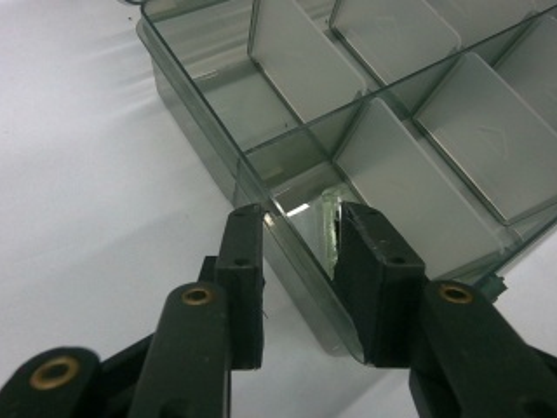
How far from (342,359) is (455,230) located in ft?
0.184

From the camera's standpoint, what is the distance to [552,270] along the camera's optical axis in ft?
0.515

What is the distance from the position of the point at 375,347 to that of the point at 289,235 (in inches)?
1.15

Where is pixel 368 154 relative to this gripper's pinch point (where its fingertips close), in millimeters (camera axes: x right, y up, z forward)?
(24, 27, 22)

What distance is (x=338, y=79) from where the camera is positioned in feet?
0.430

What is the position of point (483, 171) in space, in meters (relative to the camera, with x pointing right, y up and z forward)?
(0.085, 0.015, 0.157)

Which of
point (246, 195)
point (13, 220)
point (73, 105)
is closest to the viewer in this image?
point (246, 195)

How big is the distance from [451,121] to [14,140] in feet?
0.567

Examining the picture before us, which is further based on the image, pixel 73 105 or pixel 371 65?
pixel 371 65

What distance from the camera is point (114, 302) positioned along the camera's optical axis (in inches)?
4.81

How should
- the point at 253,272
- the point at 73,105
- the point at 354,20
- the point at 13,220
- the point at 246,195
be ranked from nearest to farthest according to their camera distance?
the point at 253,272 → the point at 246,195 → the point at 13,220 → the point at 73,105 → the point at 354,20

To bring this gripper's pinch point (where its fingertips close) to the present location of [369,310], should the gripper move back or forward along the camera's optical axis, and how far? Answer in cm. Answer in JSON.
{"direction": "back", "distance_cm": 3.9}

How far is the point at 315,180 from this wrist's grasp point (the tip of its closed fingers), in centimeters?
4.3

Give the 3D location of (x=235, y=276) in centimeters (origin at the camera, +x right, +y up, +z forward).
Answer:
(-0.8, -1.2, 6.8)

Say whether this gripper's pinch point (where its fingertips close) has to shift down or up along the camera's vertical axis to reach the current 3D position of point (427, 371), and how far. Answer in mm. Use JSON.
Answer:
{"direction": "down", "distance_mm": 20}

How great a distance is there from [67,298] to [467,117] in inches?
6.34

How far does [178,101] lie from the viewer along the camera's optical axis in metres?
0.138

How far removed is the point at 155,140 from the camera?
0.491ft

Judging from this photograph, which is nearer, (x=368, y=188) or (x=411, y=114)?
(x=368, y=188)

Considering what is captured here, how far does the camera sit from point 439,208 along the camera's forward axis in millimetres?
118

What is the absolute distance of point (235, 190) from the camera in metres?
0.113

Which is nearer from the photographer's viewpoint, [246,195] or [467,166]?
[246,195]

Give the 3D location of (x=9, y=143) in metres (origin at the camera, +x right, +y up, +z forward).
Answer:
(-0.100, 0.024, 0.138)

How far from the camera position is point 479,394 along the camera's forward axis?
0.046m

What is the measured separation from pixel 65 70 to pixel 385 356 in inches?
6.38

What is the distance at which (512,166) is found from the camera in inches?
5.71

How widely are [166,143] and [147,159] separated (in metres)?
0.010
